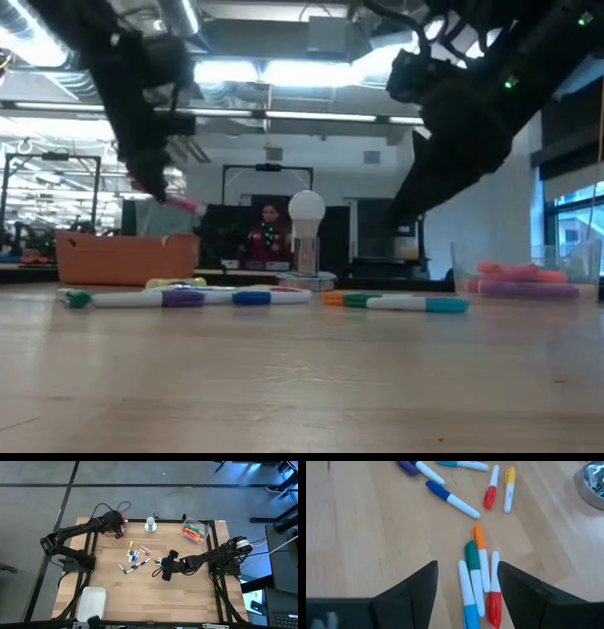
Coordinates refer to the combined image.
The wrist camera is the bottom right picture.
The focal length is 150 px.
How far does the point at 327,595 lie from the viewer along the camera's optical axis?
15.2 centimetres

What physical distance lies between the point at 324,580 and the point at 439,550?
12.6 centimetres

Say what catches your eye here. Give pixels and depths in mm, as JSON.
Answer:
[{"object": "orange-capped marker", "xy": [480, 554], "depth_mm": 186}, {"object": "teal-capped marker", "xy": [471, 573], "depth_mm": 176}, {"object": "red-ended marker", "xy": [493, 594], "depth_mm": 172}]

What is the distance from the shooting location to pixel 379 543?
180 mm

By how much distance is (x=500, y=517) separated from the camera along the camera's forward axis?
22.3 centimetres

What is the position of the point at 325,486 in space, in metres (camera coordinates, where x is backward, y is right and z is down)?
(-0.194, -0.167, -0.075)

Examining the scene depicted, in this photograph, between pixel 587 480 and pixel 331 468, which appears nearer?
pixel 331 468

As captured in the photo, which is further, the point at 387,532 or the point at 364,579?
the point at 387,532

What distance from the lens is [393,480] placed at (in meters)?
0.215

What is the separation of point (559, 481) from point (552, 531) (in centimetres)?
11.4

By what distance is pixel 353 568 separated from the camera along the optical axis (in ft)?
0.543

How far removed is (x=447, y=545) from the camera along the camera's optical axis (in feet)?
0.635

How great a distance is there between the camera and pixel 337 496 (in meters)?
0.192

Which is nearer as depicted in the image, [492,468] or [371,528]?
[371,528]

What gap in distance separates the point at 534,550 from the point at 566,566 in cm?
5.2

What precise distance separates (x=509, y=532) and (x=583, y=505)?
0.527 feet

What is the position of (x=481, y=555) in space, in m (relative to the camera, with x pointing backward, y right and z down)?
(-0.185, 0.033, 0.013)

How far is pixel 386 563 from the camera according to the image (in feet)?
0.569
